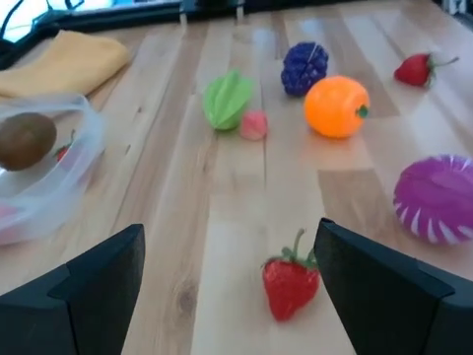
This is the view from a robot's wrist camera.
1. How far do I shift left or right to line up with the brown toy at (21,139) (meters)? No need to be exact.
left by 0.17 meters
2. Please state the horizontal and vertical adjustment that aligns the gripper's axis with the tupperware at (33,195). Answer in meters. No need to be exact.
left by 0.13 meters and down by 0.03 meters
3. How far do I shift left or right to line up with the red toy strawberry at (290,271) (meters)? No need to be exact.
right by 0.04 meters
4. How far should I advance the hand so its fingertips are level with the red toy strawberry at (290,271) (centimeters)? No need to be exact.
5 centimeters
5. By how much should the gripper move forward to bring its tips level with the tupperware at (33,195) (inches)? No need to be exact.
4 inches
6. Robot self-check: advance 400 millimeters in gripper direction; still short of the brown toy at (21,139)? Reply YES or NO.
NO
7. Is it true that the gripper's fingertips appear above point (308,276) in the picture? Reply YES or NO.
YES
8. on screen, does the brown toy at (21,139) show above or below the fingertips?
above
